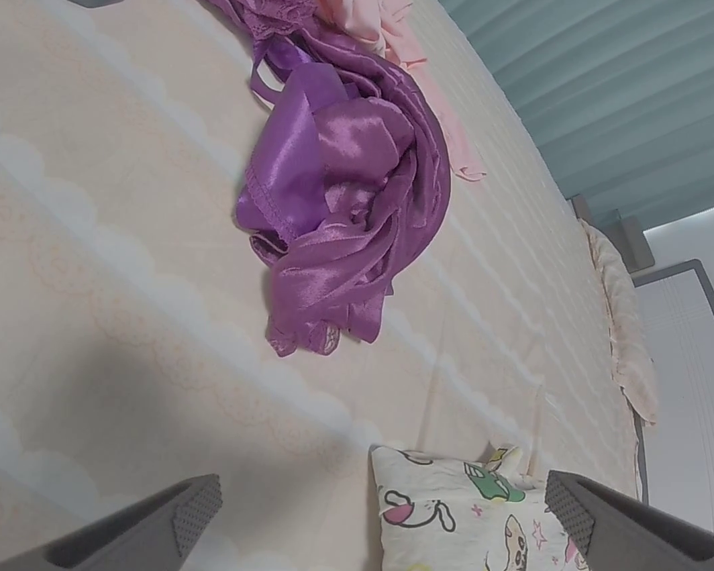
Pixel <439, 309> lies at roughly 27cm from the camera.
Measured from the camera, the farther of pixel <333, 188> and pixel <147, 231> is pixel <333, 188>.
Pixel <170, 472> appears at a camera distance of 11cm.
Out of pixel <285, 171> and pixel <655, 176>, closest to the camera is pixel <285, 171>.
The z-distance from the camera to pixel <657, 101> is 101cm.
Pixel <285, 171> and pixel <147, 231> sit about 6cm from each other.
